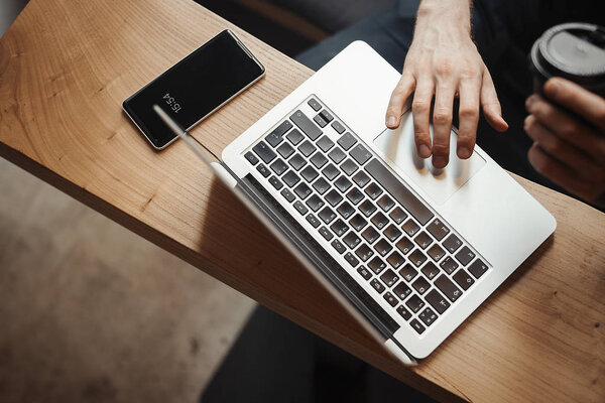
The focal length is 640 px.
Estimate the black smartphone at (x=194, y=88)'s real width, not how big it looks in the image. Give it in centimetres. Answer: 7.0
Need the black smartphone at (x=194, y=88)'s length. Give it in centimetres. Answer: 15.8
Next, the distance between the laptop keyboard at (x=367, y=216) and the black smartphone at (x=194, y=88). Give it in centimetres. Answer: 25.1
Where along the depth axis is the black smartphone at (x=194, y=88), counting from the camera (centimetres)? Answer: 74.0
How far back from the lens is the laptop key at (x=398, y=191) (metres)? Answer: 0.696
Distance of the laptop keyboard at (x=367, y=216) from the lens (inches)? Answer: 27.2
